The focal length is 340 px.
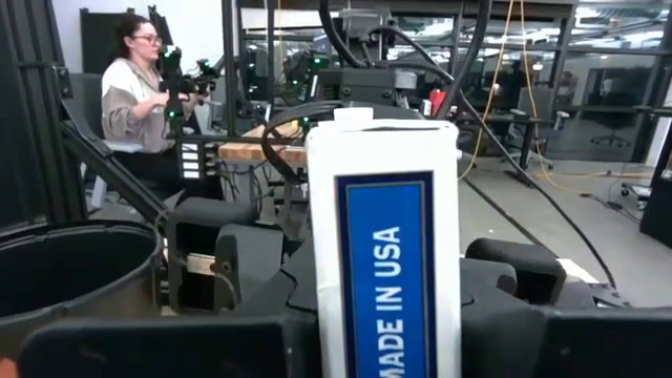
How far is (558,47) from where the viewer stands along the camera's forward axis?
3752 millimetres

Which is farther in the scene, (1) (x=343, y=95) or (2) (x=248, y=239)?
(1) (x=343, y=95)

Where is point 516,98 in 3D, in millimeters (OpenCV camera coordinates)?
(2036, -976, 3796)

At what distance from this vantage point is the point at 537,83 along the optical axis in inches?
151.85

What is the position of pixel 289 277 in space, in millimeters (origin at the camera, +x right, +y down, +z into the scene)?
(-9, 19, 70)

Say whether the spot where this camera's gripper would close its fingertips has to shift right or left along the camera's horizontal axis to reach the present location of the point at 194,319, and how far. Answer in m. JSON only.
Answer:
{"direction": "left", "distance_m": 0.025}

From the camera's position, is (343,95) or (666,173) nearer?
(343,95)

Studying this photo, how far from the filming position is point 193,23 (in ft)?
10.444

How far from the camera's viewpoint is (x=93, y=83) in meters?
1.935

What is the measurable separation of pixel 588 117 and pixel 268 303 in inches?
203.56

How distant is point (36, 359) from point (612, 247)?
3082 millimetres

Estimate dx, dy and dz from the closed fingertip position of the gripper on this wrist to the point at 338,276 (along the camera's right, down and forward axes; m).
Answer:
(-0.010, -0.003, -0.051)

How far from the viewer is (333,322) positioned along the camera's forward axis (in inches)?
2.33

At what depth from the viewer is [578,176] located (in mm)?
3833

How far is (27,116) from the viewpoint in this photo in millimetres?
378

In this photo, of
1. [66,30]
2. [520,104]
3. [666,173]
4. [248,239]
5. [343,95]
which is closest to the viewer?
[248,239]

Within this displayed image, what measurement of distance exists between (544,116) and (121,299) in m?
4.403

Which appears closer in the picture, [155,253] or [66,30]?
[155,253]

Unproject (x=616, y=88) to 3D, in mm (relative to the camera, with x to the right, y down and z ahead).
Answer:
(3344, -1141, 3987)

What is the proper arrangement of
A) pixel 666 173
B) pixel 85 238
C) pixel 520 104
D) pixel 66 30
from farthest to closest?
pixel 520 104 → pixel 66 30 → pixel 666 173 → pixel 85 238

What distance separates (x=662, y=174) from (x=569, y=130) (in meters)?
1.698

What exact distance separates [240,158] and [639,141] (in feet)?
16.330

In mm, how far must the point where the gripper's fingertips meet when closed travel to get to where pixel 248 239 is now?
57

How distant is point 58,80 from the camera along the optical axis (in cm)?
36.9

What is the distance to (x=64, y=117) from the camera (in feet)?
1.261

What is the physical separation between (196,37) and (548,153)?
423.0 cm

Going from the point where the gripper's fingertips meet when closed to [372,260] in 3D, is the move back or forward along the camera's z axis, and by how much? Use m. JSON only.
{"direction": "back", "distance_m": 0.051}
